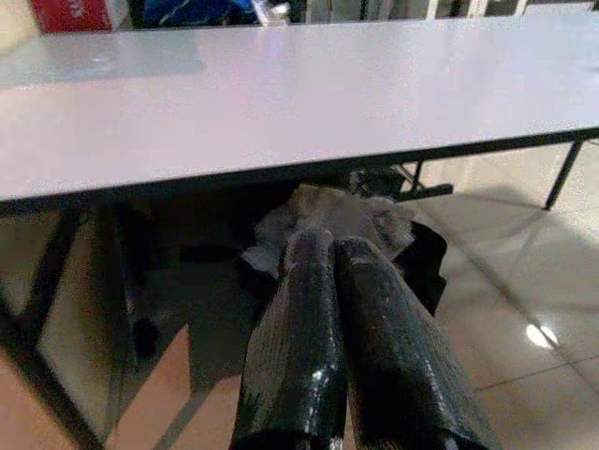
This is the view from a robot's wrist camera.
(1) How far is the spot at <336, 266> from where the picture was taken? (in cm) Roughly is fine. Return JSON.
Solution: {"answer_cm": 8}
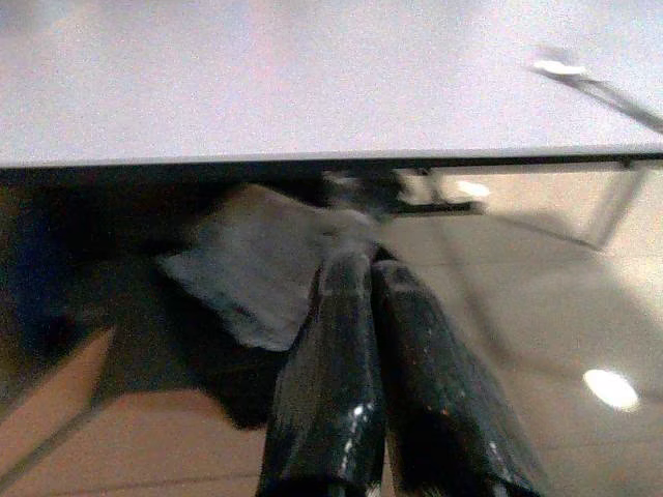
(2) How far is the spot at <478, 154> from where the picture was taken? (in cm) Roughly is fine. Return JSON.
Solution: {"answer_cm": 32}
